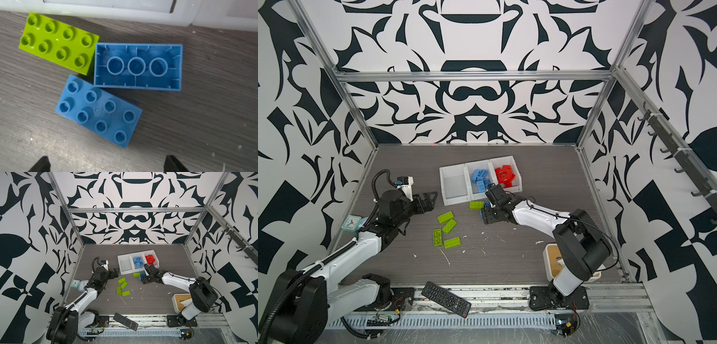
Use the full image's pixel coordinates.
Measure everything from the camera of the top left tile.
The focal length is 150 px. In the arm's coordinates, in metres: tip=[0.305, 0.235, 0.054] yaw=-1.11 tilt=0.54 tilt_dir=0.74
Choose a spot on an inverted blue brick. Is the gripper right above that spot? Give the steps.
Inverted blue brick: at (138, 67)
Going straight down, the gripper lands at: (112, 147)
Error right in the image ≈ 0.020 m
Error up in the image ≈ 0.058 m
Image right, in the arm's axes = (cos(yaw), sin(yaw)) = (cos(-1.11), sin(-1.11)) = (0.445, -0.896)
Image up, in the arm's axes = (-sin(yaw), cos(yaw)) = (0.896, 0.445)
Move = error right × image right + error up × image up = 0.020 × (0.445, -0.896) + 0.058 × (0.896, 0.445) = (0.061, 0.008) m
Goal = tip + move = (0.305, 0.235) + (0.061, 0.008) = (0.366, 0.243) m
Distance to move = √(0.061² + 0.008²) = 0.062 m
Lined up (within 0.02 m)? 0.062 ≥ 0.02, so no
